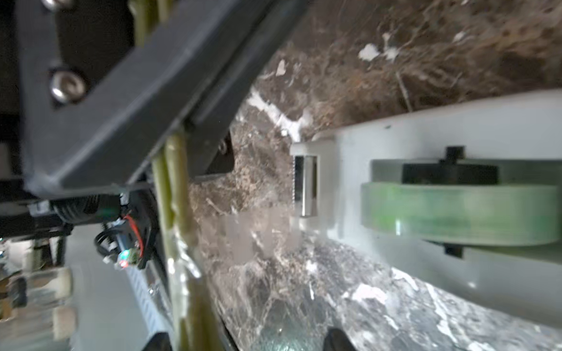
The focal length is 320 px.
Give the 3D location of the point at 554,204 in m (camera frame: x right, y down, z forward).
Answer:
(0.068, 0.007, 0.090)

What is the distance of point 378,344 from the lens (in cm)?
17.0

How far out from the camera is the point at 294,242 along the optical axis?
209 mm

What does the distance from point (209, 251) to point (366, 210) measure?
0.20 meters

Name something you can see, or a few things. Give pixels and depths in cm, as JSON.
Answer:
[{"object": "stems", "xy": [192, 350], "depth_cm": 7.5}, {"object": "grey tape", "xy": [485, 202], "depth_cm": 9.0}]

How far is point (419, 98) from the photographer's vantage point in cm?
15.3

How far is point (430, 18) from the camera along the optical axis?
5.84 inches

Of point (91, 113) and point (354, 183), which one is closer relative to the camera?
point (91, 113)

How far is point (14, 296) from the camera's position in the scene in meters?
0.63

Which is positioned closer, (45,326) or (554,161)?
(554,161)

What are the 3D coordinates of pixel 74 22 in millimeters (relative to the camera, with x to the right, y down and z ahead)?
(-50, -34, 71)

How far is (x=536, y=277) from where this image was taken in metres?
0.09

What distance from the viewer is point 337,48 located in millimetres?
182

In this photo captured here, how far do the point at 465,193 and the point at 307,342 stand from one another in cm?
14.8

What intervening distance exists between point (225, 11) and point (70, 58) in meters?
0.04

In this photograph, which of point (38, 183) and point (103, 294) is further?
point (103, 294)

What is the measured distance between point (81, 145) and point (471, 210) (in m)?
0.10

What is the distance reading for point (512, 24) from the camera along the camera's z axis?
0.13 meters
